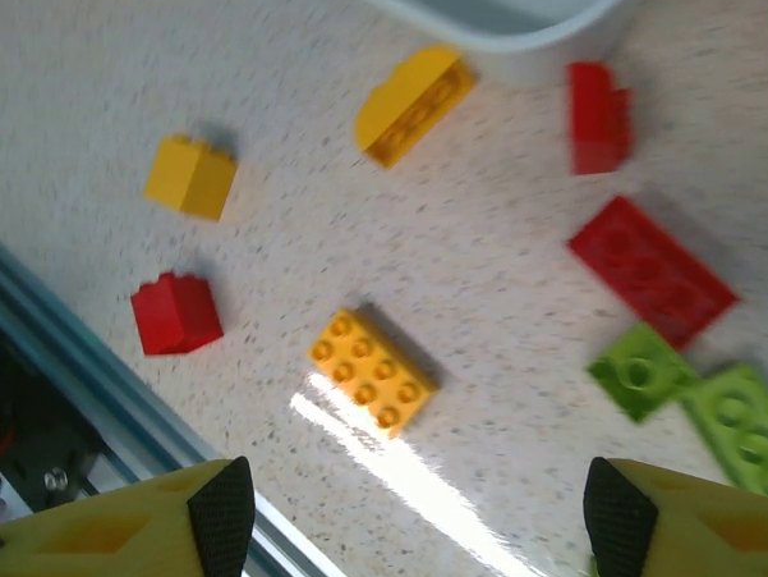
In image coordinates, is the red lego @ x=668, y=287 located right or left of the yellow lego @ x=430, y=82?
right
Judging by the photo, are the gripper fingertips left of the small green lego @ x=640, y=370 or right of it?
left
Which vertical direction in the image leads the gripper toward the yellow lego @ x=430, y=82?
up
